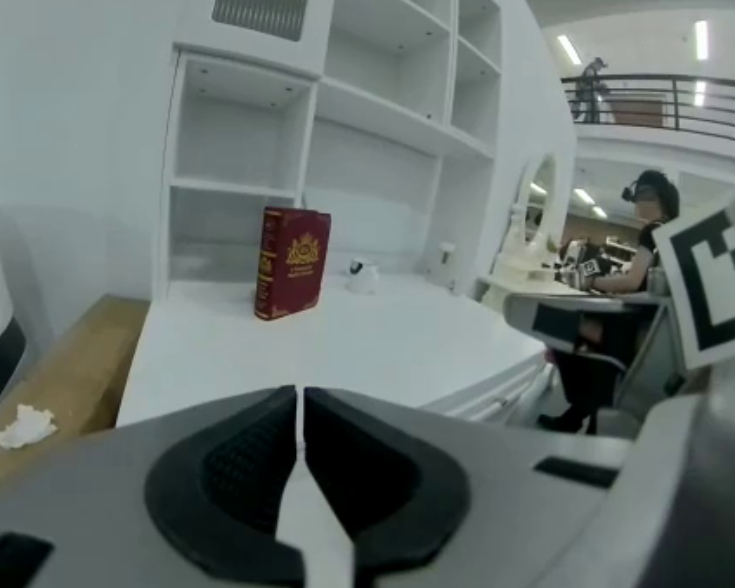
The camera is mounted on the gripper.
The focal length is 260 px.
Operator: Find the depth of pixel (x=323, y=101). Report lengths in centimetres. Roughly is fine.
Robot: 56 centimetres
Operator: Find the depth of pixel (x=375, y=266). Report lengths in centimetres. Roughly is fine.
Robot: 77 centimetres
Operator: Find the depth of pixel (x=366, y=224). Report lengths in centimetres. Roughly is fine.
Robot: 96 centimetres
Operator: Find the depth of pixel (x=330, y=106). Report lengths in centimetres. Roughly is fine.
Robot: 60 centimetres
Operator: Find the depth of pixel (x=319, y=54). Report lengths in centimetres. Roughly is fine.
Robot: 41 centimetres
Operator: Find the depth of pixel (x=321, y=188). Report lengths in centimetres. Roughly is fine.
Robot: 80 centimetres
